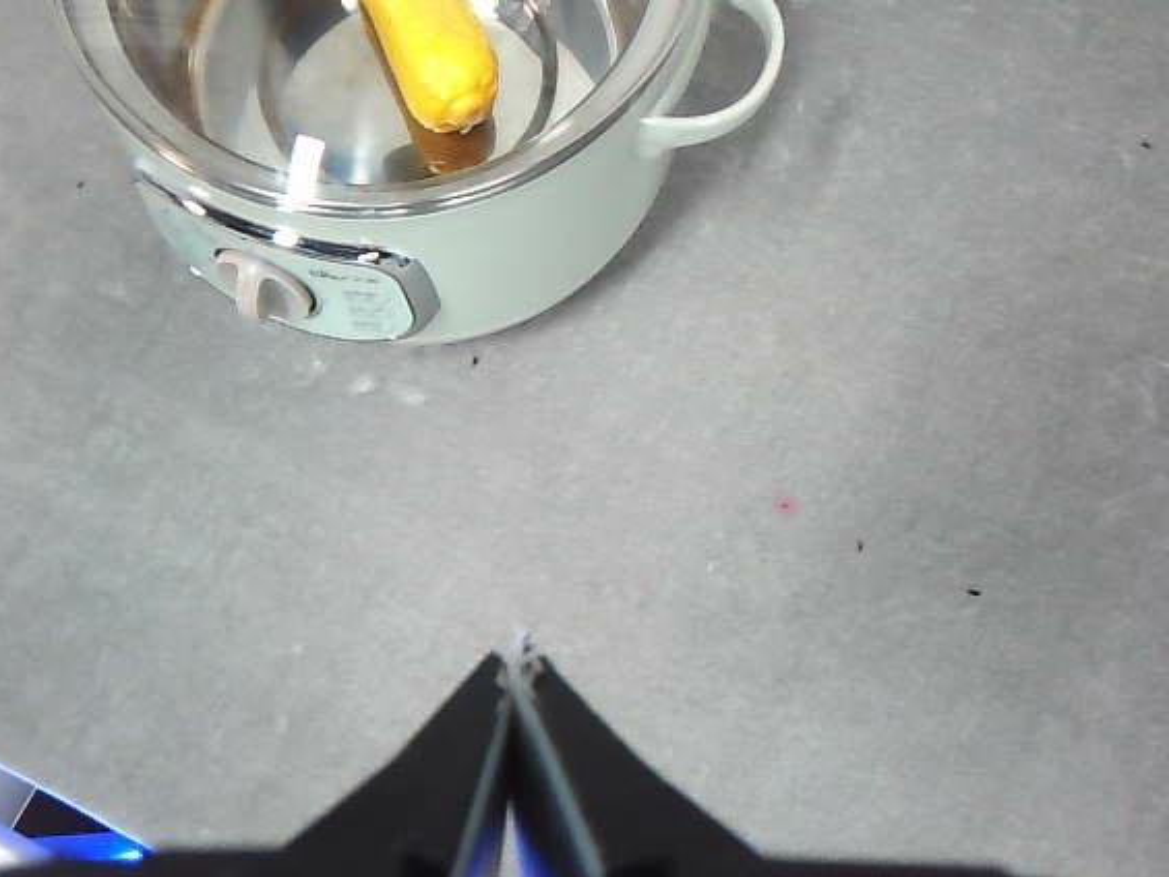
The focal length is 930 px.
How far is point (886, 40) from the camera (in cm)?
47.0
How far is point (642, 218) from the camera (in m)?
0.41
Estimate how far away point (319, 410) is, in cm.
43.4
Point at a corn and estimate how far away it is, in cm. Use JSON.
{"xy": [435, 61], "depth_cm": 36.4}
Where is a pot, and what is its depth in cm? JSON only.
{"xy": [443, 251], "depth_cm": 33.2}
